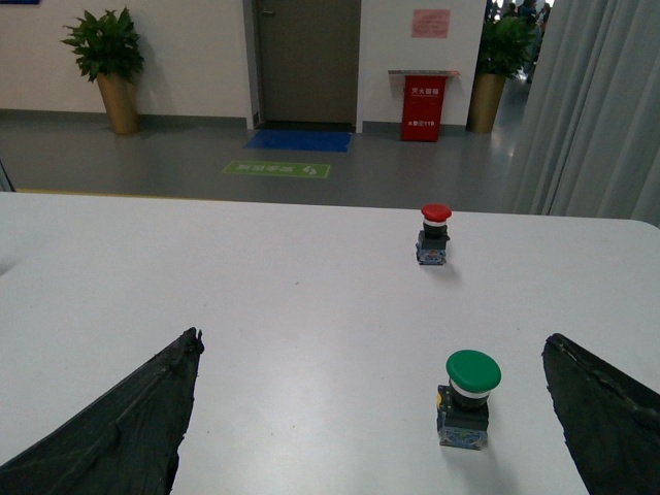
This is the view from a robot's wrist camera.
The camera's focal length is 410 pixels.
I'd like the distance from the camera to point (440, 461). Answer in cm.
Approximately 30.6cm
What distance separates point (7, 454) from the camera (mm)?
Approximately 314mm
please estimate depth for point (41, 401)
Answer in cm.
Approximately 35.6cm
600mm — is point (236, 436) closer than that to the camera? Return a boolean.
True
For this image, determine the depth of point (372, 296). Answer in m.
Approximately 0.486m
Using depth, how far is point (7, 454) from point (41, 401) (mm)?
Approximately 49mm
